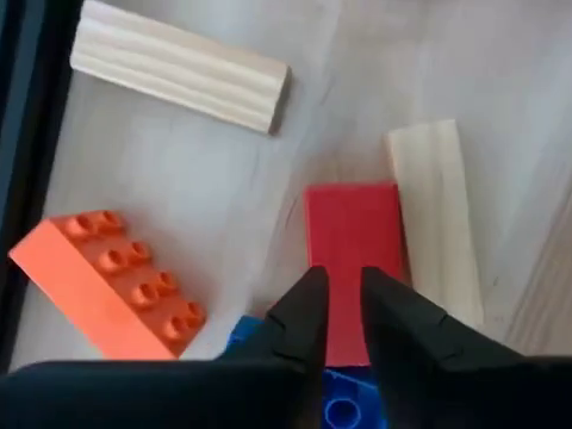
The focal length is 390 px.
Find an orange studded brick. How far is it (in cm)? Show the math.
Location: (110, 283)
Opposite edges: (73, 323), (149, 251)
Span in the image = sqrt((149 - 73)**2 + (323 - 251)**2) = 105 px
True span ~ 3.6 cm
Distance from the camera = focal length * true span / span in the image = 390 * 3.6 / 105 = 13.4 cm
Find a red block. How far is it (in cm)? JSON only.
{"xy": [355, 257], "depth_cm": 12.2}
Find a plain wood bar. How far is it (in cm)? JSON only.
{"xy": [435, 215], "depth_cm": 13.7}
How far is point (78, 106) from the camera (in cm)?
15.5
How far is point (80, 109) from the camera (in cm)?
15.5
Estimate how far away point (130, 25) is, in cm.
13.6
